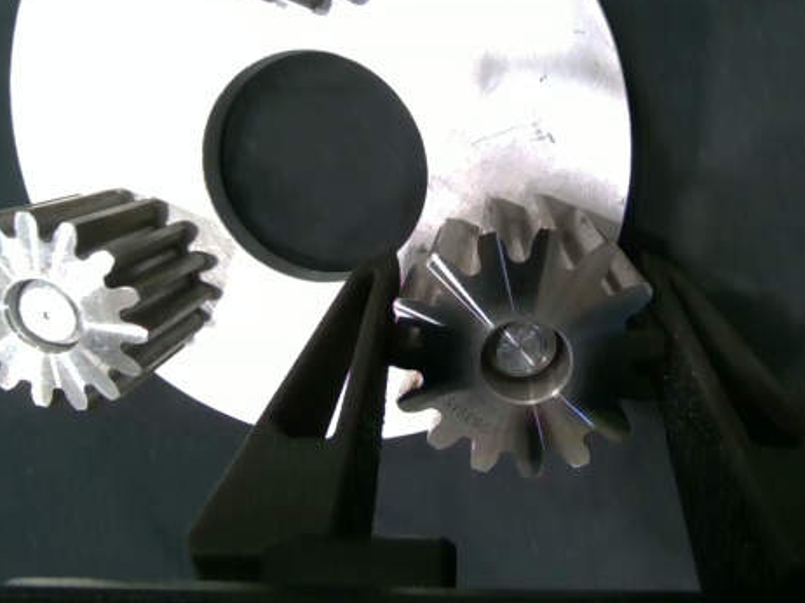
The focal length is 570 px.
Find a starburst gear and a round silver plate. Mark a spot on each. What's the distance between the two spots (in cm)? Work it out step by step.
Starburst gear: at (82, 291), depth ≈ 10.7 cm
Round silver plate: at (490, 47), depth ≈ 11.2 cm
Gap in the image plane ≈ 9.2 cm
Depth gap = 11.2 − 10.7 = 0.5 cm
Total distance = √(gap in the image plane² + depth gap²) = √(9.2² + 0.5²) = 9.2 cm
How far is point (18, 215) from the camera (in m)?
0.102
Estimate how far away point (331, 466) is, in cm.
7.2
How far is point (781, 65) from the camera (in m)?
0.120
